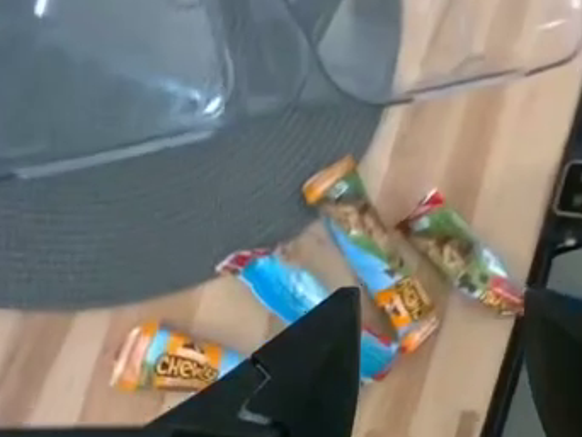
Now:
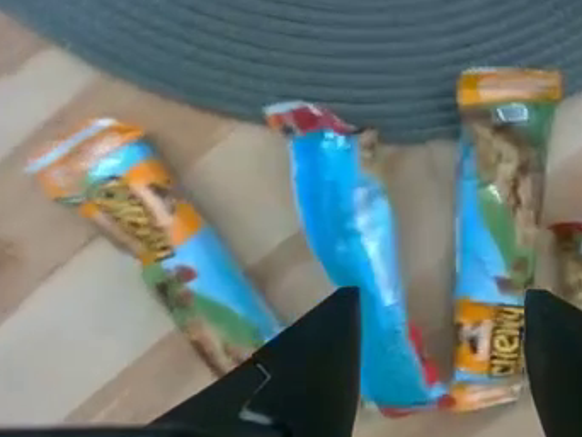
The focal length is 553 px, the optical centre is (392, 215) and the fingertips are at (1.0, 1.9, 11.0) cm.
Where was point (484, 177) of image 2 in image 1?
[346, 228]
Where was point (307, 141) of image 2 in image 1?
[249, 270]
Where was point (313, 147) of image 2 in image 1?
[254, 270]
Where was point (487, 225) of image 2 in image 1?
[363, 249]
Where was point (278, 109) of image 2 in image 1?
[223, 263]
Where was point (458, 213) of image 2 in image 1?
[345, 253]
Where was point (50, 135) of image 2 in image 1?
[107, 358]
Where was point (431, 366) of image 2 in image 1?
[383, 336]
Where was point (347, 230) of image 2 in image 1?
[297, 299]
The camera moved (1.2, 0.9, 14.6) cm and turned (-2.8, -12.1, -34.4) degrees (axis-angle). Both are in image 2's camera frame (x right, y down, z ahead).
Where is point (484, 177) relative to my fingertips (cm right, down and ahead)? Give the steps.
Match in image 1: (346, 228)
Lens distortion: small
Corrected for the turn = (346, 228) rotated by (2.8, 12.1, 34.4) degrees = (465, 208)
Disparity in y = 208 - 177 = 31 px
Pixels from centre = 208 - 215 = -7 px
Depth = (focal length × move down - pixels from centre × move ahead) / disparity = (553 × 0.9 - (-7) × 14.6) / 31 = (497.7 - (-102.2)) / 31 = 599.9 / 31 = 19.4 cm
Right of the camera = (x - centre x) × depth / focal length = (484 - 392) × 19.4 / 553 = 3.2 cm
Down from the camera = (y - centre y) × depth / focal length = (177 - 215) × 19.4 / 553 = -1.3 cm
From the fingertips = (right, down, depth) - fingertips = (3.2, -1.3, 19.4) - (1.0, 1.9, 11.0) = (2.2, -3.2, 8.4) cm
Would closing now pinch that exact spot? no
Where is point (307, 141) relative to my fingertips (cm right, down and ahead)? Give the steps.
Match in image 1: (249, 270)
Lens distortion: small
Corrected for the turn = (249, 270) rotated by (2.8, 12.1, 34.4) degrees = (364, 189)
Disparity in x = 364 - 307 = 57 px
Pixels from centre = 364 - 392 = -28 px
Depth = (focal length × move right - pixels from centre × move ahead) / disparity = (553 × 1.2 - (-28) × 14.6) / 57 = (663.6 - (-408.8)) / 57 = 1072.4 / 57 = 18.8 cm
Right of the camera = (x - centre x) × depth / focal length = (307 - 392) × 18.8 / 553 = -2.9 cm
Down from the camera = (y - centre y) × depth / focal length = (141 - 215) × 18.8 / 553 = -2.5 cm
From the fingertips = (right, down, depth) - fingertips = (-2.9, -2.5, 18.8) - (1.0, 1.9, 11.0) = (-3.9, -4.4, 7.8) cm
Would closing now pinch that exact spot? no
